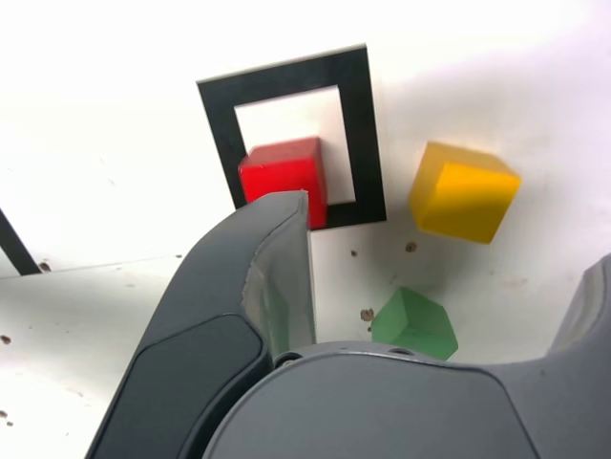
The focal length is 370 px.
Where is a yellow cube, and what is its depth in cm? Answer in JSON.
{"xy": [465, 188], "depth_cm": 18.9}
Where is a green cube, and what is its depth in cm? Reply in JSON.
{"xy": [412, 322], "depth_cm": 24.1}
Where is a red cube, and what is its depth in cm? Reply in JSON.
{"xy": [284, 166], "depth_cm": 19.1}
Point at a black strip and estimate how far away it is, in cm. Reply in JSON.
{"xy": [20, 251], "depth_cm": 28.2}
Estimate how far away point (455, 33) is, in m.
0.192
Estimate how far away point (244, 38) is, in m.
0.201
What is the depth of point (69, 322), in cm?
31.5
